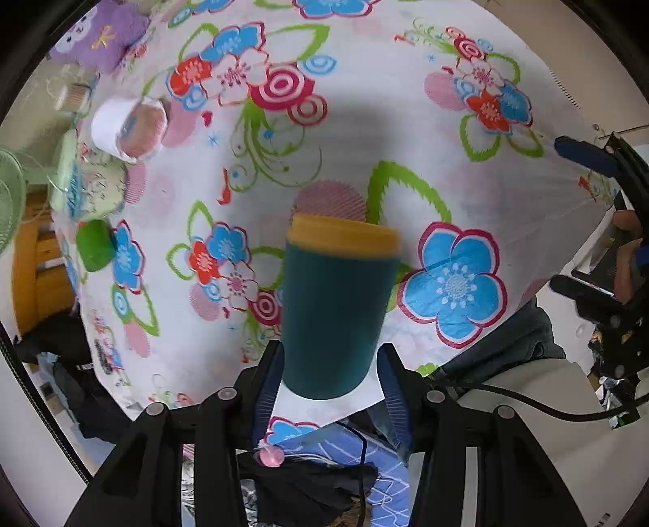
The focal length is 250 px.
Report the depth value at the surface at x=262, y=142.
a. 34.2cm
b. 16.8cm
b. 16.8cm
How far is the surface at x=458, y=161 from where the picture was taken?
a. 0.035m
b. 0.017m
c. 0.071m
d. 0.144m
d. 0.144m
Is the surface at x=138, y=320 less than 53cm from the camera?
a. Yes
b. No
a. Yes
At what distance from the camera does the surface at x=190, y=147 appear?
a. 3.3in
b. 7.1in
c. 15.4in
b. 7.1in
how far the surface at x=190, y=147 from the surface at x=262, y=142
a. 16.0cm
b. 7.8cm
b. 7.8cm
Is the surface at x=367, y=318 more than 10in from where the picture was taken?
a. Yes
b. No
b. No
